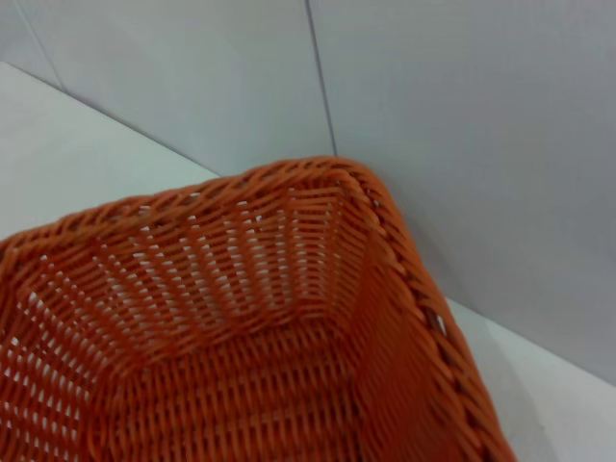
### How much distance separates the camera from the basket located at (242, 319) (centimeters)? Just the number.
36.1

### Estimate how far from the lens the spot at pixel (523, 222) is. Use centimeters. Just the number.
27.0

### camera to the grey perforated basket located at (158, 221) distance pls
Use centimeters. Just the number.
not in this picture

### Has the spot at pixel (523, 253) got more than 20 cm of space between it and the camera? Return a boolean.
true

